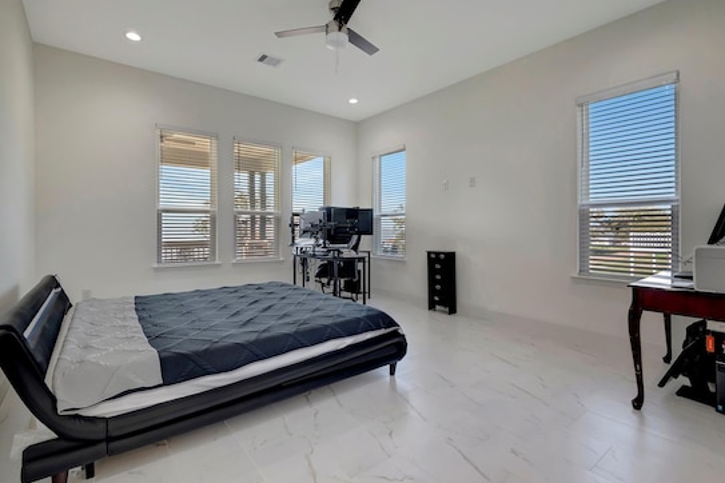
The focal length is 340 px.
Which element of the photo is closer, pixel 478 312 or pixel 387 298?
pixel 478 312

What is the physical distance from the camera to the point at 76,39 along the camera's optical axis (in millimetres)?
3287

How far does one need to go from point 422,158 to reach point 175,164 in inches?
138

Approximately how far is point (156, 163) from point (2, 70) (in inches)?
78.7

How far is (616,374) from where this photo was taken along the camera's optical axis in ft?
9.25

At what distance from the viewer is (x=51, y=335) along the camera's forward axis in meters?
1.75

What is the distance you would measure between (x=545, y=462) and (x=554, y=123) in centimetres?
328

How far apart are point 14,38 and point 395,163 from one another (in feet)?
15.1

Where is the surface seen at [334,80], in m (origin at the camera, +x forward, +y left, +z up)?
(4.44, 0.40, 2.16)

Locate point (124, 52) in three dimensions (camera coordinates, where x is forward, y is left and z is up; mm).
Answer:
(3574, 2692, 2134)

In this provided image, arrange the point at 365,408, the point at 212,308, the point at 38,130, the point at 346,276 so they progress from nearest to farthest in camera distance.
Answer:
the point at 365,408, the point at 212,308, the point at 38,130, the point at 346,276

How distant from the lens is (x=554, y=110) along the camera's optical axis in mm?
3717

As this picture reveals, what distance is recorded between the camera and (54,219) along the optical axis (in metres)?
3.52

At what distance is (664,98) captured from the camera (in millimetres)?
3078

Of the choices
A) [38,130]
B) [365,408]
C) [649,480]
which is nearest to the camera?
[649,480]

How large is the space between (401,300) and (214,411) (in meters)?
3.90

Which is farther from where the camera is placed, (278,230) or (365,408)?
(278,230)

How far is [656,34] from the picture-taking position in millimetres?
3070

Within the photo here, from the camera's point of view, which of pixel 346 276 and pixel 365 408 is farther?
pixel 346 276

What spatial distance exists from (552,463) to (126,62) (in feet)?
17.6

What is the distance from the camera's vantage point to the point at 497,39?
354 centimetres

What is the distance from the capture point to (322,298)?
308 centimetres

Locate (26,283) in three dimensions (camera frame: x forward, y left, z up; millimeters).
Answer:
(2958, 3153, -391)
